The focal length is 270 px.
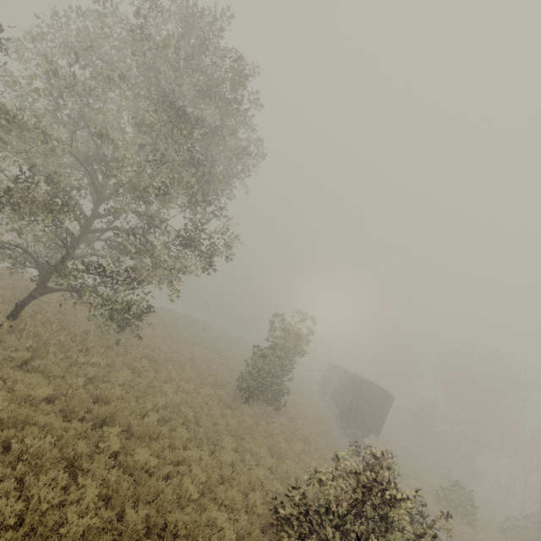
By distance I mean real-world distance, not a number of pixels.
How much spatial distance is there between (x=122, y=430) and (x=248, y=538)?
5124 millimetres

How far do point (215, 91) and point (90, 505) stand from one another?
11483 millimetres

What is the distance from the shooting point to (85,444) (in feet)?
24.4

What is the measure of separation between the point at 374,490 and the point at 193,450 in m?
5.86

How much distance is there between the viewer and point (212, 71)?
9883mm

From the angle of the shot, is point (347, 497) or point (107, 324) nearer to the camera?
point (347, 497)

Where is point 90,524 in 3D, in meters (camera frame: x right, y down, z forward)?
(-3.47, 4.88, 5.20)

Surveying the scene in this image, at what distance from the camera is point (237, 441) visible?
1256 cm

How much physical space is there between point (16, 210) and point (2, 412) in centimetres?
652

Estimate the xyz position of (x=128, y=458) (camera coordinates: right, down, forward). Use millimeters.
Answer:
(-3900, 5150, 7406)

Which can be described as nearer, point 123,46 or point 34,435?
point 34,435

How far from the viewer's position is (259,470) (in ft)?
33.8

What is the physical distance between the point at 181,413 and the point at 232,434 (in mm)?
2762

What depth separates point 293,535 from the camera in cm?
603

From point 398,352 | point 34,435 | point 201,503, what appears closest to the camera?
point 34,435

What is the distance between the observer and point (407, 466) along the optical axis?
84.7 feet

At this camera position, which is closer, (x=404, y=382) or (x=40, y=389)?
(x=40, y=389)

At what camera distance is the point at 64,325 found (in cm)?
1365

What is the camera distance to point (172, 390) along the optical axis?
1302 centimetres

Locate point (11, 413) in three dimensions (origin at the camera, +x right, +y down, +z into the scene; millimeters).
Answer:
(-6192, 3424, 6465)

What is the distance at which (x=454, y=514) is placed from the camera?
60.0 ft

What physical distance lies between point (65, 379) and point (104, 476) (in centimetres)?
483

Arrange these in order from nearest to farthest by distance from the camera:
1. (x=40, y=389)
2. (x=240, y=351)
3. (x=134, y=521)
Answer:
(x=134, y=521) < (x=40, y=389) < (x=240, y=351)
